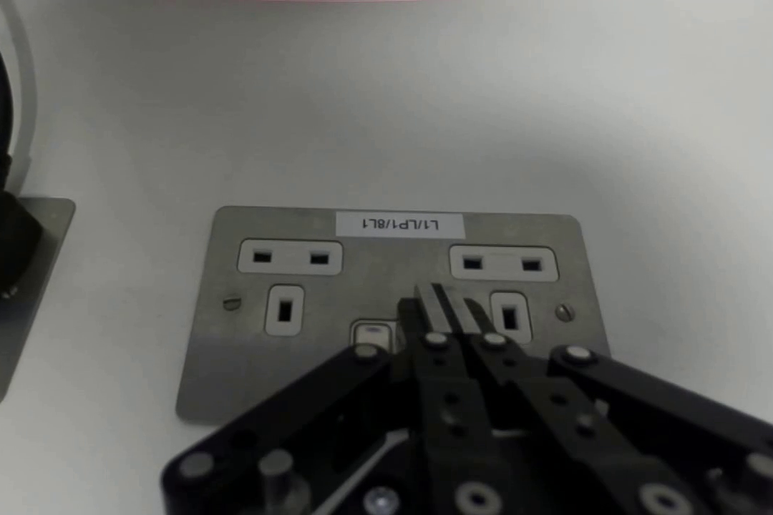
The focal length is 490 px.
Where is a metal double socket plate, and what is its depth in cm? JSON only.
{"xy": [261, 371], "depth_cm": 16.8}
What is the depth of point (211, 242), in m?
0.19
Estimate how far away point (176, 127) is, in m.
0.23
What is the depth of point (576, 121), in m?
0.22
